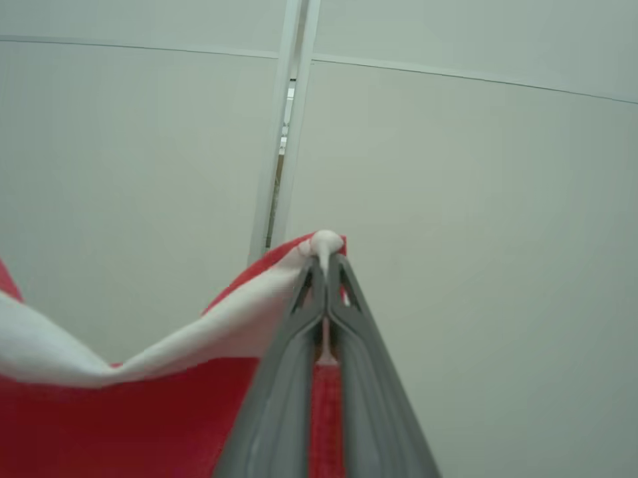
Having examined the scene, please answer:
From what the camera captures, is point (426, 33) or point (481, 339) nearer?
point (481, 339)

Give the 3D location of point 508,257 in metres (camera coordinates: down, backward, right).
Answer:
(0.046, -0.792, 0.454)

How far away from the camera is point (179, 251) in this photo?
0.822 m

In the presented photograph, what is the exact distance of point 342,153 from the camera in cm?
83.0

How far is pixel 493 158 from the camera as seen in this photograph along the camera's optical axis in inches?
32.28

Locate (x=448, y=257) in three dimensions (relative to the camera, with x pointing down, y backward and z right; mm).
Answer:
(45, -796, 313)

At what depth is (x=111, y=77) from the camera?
863mm

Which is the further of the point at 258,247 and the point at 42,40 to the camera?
the point at 42,40

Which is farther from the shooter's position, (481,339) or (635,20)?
(635,20)

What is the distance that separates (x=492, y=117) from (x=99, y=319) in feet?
3.686

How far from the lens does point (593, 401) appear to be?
750mm

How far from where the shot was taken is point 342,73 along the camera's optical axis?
0.848 meters

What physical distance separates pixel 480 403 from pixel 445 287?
10.91 inches

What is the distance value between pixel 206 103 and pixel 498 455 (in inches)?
43.57

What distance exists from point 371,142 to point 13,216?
975 mm

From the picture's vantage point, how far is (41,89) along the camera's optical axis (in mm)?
873

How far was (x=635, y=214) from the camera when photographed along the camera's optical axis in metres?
0.795

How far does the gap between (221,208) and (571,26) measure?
3.420 feet

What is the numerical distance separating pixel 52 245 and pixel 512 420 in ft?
3.991

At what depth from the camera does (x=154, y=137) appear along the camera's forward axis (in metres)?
0.844

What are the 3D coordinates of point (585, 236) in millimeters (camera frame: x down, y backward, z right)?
(-5, -792, 647)
